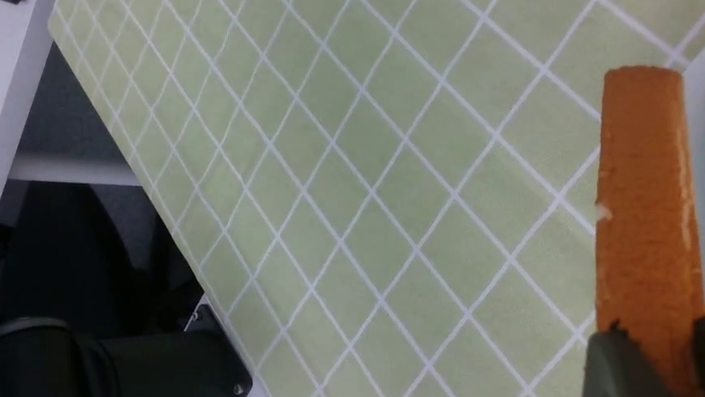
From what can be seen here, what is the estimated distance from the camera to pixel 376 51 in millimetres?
443

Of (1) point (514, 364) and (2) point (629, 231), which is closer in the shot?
(2) point (629, 231)

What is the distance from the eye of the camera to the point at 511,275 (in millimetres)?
364

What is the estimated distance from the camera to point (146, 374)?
0.469 m

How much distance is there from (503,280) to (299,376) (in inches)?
6.85

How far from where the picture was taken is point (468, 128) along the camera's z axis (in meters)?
0.390

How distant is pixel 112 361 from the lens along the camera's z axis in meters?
0.462

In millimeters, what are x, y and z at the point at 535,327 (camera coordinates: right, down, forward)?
(89, 62, 353)

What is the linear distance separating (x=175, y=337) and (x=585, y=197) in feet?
0.991

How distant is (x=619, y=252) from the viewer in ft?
0.442

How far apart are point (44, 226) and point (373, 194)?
144.9cm

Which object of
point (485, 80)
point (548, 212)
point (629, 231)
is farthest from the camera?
point (485, 80)

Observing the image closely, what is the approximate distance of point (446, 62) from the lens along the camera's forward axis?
0.403 meters

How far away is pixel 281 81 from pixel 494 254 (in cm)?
21.3

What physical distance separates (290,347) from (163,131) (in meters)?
0.236

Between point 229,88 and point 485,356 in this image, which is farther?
point 229,88

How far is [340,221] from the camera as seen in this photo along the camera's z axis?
45.9 cm

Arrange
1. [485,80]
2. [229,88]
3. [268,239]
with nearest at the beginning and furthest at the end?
1. [485,80]
2. [268,239]
3. [229,88]

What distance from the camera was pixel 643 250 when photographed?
13.4 centimetres

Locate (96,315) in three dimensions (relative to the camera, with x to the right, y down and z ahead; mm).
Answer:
(-511, 234, 1485)

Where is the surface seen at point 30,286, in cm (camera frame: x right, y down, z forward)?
(-74.7, 20.4, 173.6)

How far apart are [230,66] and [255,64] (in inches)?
1.23

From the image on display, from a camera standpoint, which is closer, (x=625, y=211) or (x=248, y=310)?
(x=625, y=211)
